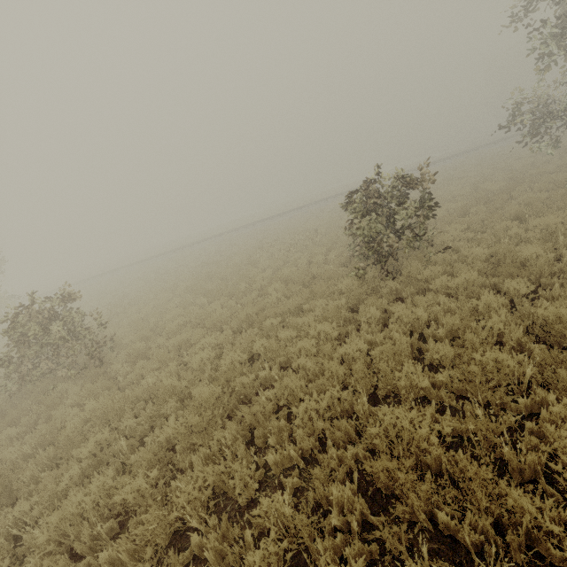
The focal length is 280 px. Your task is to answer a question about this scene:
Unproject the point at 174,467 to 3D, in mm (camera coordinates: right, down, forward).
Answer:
(-1878, 3156, 4867)

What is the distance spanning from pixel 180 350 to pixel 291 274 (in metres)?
4.78

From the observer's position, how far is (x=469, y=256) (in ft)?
27.8

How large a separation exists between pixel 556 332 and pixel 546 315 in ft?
1.11

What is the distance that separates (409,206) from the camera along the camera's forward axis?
7.98m

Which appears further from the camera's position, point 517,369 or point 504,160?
point 504,160

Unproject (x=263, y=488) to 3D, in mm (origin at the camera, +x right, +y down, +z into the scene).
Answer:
(-283, 2911, 4023)

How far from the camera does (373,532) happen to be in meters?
3.08

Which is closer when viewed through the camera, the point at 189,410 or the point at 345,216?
the point at 189,410

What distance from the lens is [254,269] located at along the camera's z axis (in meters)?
13.0

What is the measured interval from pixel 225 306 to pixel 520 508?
9450mm

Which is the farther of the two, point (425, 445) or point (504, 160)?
point (504, 160)

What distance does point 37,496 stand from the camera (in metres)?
4.83

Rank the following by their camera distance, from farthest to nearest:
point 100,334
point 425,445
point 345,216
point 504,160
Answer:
1. point 504,160
2. point 345,216
3. point 100,334
4. point 425,445

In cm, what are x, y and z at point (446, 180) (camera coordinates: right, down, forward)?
(1136, -721, 1981)

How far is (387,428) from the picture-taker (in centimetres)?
387

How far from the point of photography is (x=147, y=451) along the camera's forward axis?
4918 mm

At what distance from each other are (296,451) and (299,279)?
6.84 metres

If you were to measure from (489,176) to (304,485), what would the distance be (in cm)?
2097

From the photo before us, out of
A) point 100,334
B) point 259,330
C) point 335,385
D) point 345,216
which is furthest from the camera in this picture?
point 345,216

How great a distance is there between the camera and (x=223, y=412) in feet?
17.8

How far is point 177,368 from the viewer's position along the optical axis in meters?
7.61

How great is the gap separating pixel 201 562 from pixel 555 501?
3971mm
